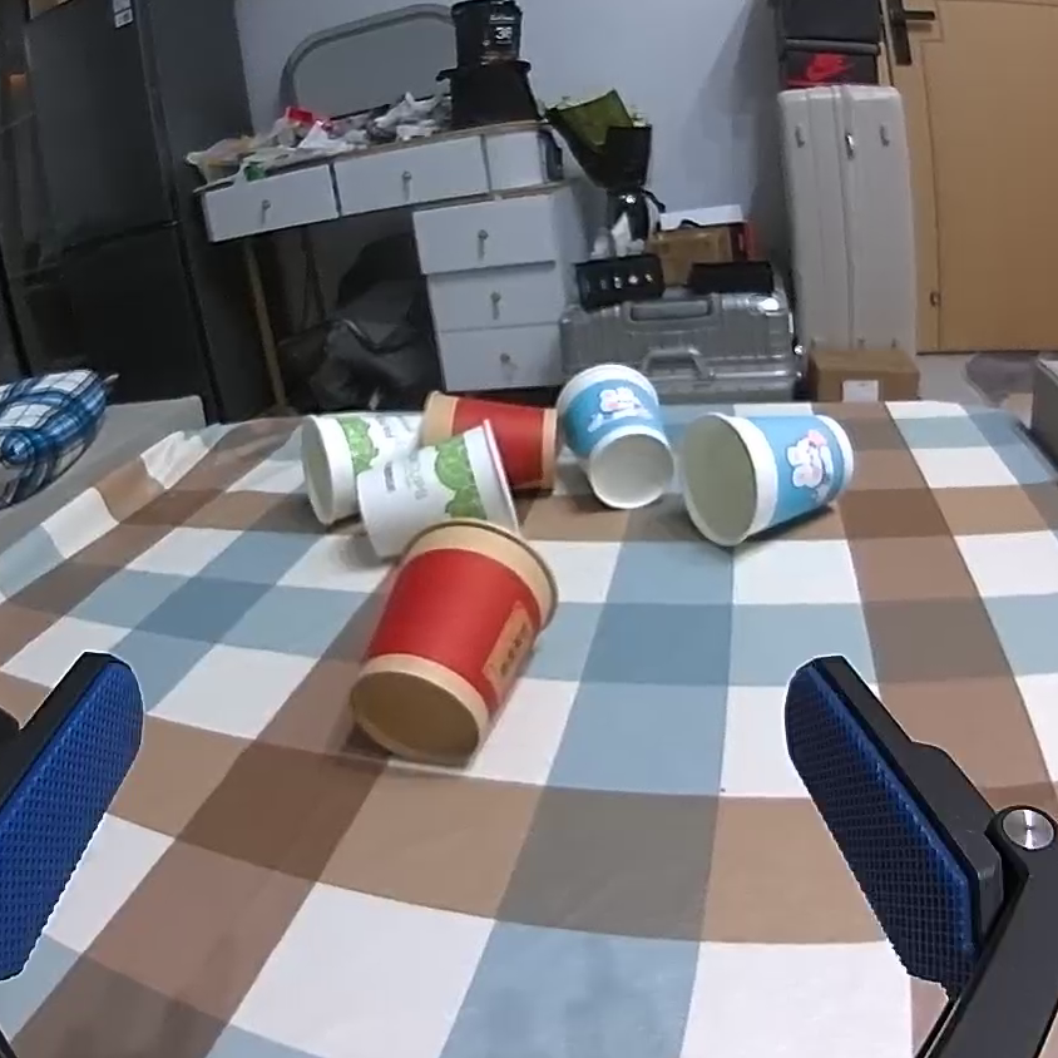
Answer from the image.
how long is the red paper cup near (469, 609) actually, not in the image
[mm] 101
What's the depth of the red paper cup near (469, 609) in this frame, in mm? 287
Before I do anything, I need to know how wide the red paper cup near (469, 609) is. [mm] 57
